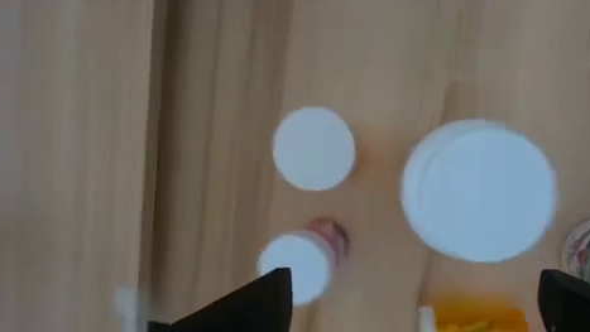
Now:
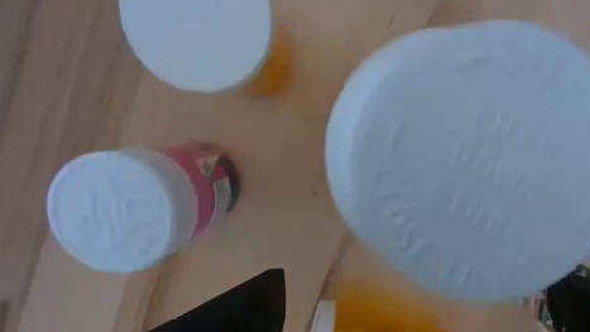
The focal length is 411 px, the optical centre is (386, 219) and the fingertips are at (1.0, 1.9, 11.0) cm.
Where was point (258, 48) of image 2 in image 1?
[349, 157]
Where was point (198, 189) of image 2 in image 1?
[334, 247]
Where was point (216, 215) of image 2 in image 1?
[341, 262]
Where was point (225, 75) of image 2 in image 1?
[337, 177]
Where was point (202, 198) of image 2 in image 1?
[336, 252]
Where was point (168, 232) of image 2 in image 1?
[326, 275]
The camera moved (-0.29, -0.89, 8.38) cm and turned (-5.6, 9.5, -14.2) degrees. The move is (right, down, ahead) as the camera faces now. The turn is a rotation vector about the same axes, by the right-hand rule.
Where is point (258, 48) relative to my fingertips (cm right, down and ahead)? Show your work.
In image 1: (349, 157)
Lens distortion: small
Corrected for the turn = (349, 157) rotated by (5.6, -9.5, 14.2) degrees = (300, 97)
Disparity in y = 97 - 48 = 49 px
Pixels from centre = 97 - 219 = -122 px
Depth = (focal length * move down - pixels from centre * move ahead) / disparity = (411 * (-0.89) - (-122) * 8.38) / 49 = (-365.79 - (-1022.36)) / 49 = 656.57 / 49 = 13.4 cm
Right of the camera = (x - centre x) * depth / focal length = (258 - 386) * 13.4 / 411 = -4.2 cm
Down from the camera = (y - centre y) * depth / focal length = (48 - 219) * 13.4 / 411 = -5.6 cm
Offset = (right, down, depth) - fingertips = (-4.2, -5.6, 13.4) - (1.0, 1.9, 11.0) = (-5.2, -7.5, 2.4) cm
Between the fingers? no
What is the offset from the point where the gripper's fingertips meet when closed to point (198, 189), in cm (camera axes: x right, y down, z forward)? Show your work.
In image 1: (334, 247)
Lens distortion: small
Corrected for the turn = (334, 247) rotated by (5.6, -9.5, 14.2) degrees = (263, 185)
Disparity in x = 263 - 198 = 65 px
Pixels from centre = 263 - 386 = -123 px
Depth = (focal length * move right - pixels from centre * move ahead) / disparity = (411 * (-0.29) - (-123) * 8.38) / 65 = (-119.19 - (-1030.74)) / 65 = 911.55 / 65 = 14.0 cm
Right of the camera = (x - centre x) * depth / focal length = (198 - 386) * 14.0 / 411 = -6.4 cm
Down from the camera = (y - centre y) * depth / focal length = (189 - 219) * 14.0 / 411 = -1.0 cm
Offset = (right, down, depth) - fingertips = (-6.4, -1.0, 14.0) - (1.0, 1.9, 11.0) = (-7.4, -2.9, 3.0) cm
Between the fingers? no
